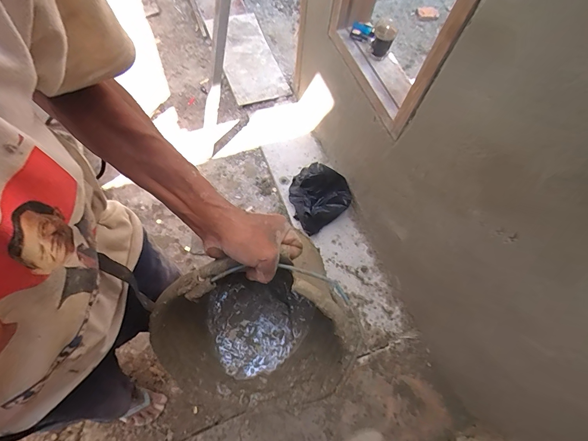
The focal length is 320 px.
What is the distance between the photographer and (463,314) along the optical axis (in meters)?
1.031

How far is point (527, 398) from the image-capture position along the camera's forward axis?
0.851m

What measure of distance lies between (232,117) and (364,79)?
0.878 meters

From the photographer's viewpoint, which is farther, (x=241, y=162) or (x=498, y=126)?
(x=241, y=162)

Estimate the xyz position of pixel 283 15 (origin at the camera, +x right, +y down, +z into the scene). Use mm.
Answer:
(-70, -1359, 2145)

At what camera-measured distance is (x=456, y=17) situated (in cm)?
59.9

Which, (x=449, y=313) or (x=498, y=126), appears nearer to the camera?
(x=498, y=126)

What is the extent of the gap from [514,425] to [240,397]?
0.864 m

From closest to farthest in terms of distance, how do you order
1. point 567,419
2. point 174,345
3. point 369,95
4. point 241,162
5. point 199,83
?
point 174,345, point 567,419, point 369,95, point 241,162, point 199,83

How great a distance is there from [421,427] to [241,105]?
1.698m

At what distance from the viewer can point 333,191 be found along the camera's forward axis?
1.427 m

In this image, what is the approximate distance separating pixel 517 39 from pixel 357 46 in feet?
2.214

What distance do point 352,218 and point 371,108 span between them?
0.579 meters

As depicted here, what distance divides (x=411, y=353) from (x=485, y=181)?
0.827m

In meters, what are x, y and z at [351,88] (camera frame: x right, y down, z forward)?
(0.211, -0.488, 1.195)

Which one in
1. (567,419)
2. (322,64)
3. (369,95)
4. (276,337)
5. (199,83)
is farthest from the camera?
(199,83)

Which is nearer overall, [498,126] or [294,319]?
[294,319]

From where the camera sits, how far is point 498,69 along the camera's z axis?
63.5 cm

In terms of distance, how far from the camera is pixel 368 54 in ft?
3.682

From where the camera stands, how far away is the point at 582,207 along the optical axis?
0.575 meters

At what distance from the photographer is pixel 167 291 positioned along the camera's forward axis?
43.1cm

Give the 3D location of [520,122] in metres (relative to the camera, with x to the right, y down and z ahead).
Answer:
(0.462, -0.199, 0.658)

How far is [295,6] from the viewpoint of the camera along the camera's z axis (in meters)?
2.128
